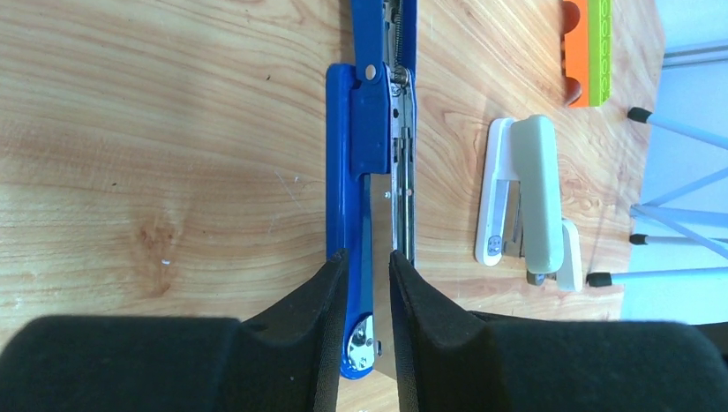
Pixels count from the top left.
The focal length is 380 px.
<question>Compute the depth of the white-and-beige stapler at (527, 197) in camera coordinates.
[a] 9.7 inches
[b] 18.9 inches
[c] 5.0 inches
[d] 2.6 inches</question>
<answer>[a]</answer>
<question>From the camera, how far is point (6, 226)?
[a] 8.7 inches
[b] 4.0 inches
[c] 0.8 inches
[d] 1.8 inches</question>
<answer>[b]</answer>
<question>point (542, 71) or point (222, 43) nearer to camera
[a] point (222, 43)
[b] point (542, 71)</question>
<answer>[a]</answer>
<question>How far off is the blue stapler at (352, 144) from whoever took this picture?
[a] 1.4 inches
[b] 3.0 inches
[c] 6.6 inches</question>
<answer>[c]</answer>
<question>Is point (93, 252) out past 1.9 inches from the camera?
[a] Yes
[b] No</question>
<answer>[a]</answer>
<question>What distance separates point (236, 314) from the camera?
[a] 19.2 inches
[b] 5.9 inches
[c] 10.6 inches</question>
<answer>[b]</answer>
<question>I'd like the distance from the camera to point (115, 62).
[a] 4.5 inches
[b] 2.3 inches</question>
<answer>[a]</answer>
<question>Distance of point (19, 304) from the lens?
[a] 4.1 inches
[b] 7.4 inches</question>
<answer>[a]</answer>
